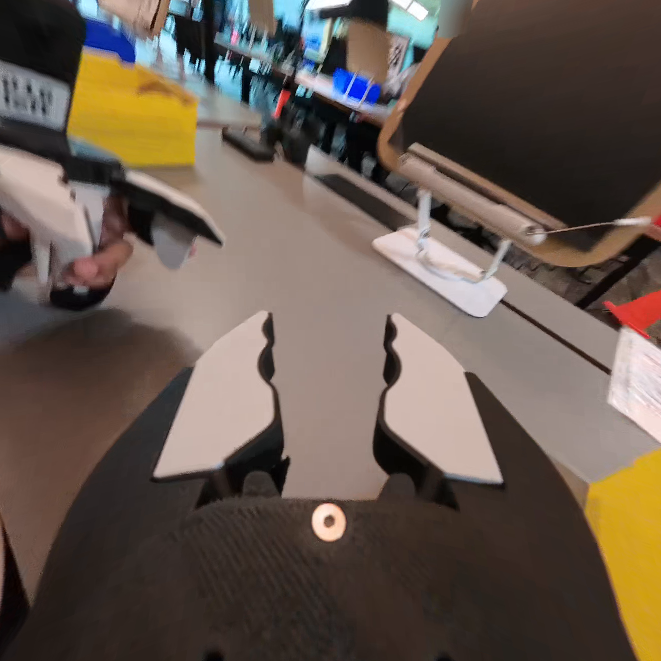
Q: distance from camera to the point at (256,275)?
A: 351mm
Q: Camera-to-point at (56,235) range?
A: 127mm
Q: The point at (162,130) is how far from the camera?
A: 436mm
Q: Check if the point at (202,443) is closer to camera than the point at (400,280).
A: Yep
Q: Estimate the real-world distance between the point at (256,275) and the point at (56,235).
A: 228mm
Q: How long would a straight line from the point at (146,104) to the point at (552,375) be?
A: 686mm
